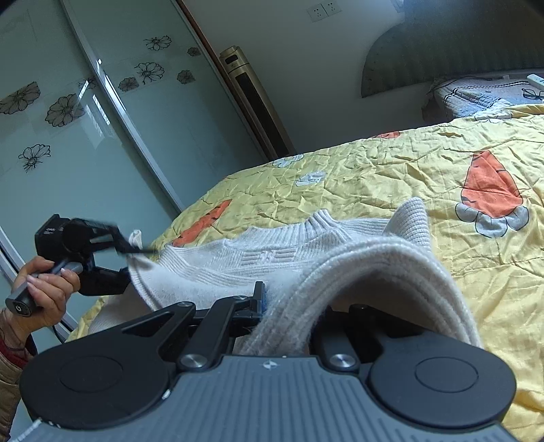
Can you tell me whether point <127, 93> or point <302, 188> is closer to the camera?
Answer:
point <302, 188>
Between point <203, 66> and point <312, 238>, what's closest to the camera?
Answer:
point <312, 238>
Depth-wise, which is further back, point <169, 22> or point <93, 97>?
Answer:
point <169, 22>
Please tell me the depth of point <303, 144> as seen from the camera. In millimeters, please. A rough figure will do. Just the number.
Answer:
1460
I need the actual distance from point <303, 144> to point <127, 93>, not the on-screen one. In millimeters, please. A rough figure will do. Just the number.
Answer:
1024
